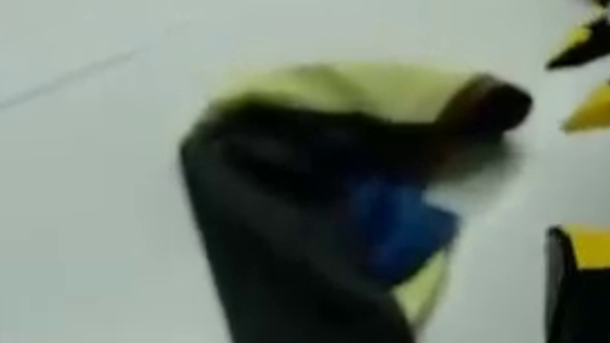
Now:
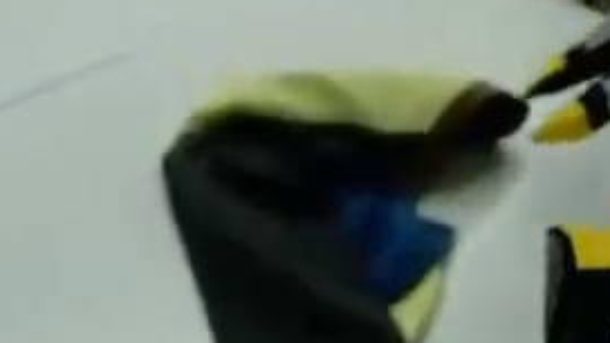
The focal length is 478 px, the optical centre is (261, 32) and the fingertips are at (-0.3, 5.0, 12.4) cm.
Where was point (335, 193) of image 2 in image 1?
[344, 181]
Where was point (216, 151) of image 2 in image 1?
[232, 139]
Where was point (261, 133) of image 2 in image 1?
[275, 123]
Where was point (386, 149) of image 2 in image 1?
[393, 138]
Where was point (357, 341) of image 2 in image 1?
[364, 326]
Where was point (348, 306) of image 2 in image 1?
[358, 291]
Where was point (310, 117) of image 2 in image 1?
[320, 107]
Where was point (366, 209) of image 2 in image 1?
[374, 196]
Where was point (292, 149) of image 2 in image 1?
[303, 137]
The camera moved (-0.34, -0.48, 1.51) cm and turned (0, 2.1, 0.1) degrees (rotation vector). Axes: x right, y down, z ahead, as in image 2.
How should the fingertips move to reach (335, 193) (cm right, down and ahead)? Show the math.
Same point in image 1: (344, 181)
Lens distortion: too large to triangulate
Estimated depth ≈ 31.2 cm
Right of the camera ≈ 5.0 cm
Down from the camera ≈ 11.1 cm
Offset = (right, down, depth) - fingertips = (5.0, 11.1, 31.2) - (-0.3, 5.0, 12.4) = (5.3, 6.1, 18.8) cm
Would closing now pinch that exact spot? no
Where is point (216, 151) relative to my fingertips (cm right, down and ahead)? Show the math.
Same point in image 1: (232, 139)
Lens distortion: small
With the camera's turn undone = (232, 139) rotated by (0, -2.1, -0.1) degrees = (215, 139)
Shift in y = 139 - 151 = -12 px
Pixels from centre = 139 - 32 = 107 px
Depth = (focal length × move down - pixels from centre × move ahead) / shift = (478 × (-0.48) - 107 × 1.51) / (-12) = (-229.44 - 161.57) / (-12) = -391.01 / (-12) = 32.6 cm
Right of the camera ≈ -3.2 cm
Down from the camera ≈ 8.3 cm
Offset = (right, down, depth) - fingertips = (-3.2, 8.3, 32.6) - (-0.3, 5.0, 12.4) = (-2.9, 3.3, 20.2) cm
Would closing now pinch that exact spot? no
